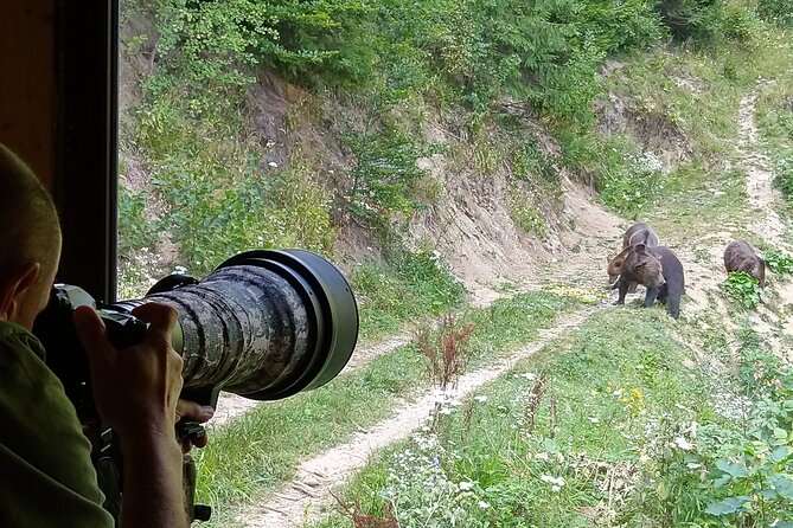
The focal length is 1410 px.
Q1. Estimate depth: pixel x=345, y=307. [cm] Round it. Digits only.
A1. 227

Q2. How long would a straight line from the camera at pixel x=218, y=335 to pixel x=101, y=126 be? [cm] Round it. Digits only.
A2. 97

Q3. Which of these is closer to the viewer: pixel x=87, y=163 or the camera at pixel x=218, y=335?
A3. camera at pixel x=218, y=335

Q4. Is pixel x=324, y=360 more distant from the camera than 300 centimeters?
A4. No

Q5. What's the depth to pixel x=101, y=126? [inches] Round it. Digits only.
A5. 114

